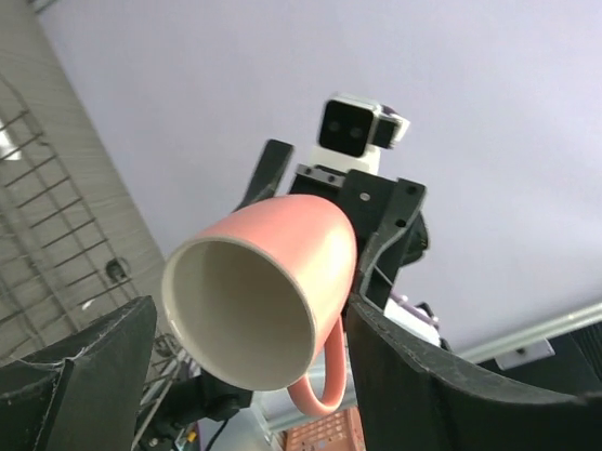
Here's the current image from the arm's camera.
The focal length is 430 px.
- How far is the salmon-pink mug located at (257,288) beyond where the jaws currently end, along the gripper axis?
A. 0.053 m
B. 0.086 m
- A.
